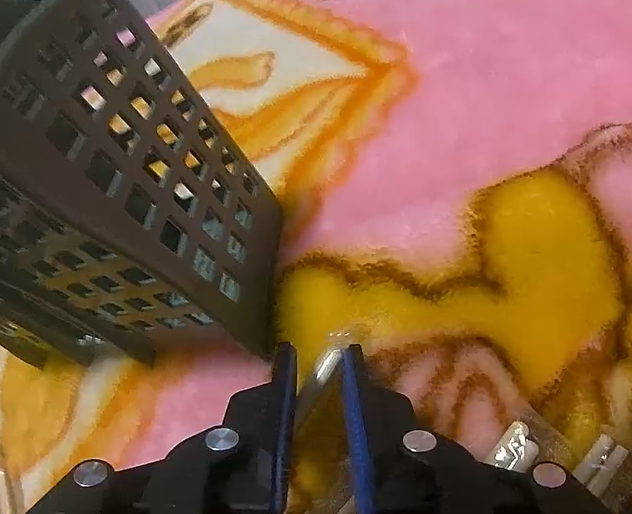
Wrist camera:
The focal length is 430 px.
Between pixel (629, 350) and pixel (164, 105), the greater distance from the camera belongs to pixel (164, 105).
In camera coordinates, the dark green basket seen at (100, 185) has a depth of 4 in.
The depth of pixel (116, 421) minus the depth of pixel (60, 279) comes out to 2 in.
Depth-wise, of pixel (554, 236) and pixel (43, 408), the nearer is pixel (554, 236).
The estimated distance from the dark green basket seen at (100, 185) to pixel (592, 318) is 5 in.
Pixel (592, 318) is at a depth of 4 in.
A straight line from pixel (116, 421) to pixel (164, 105) would be 5 in long.
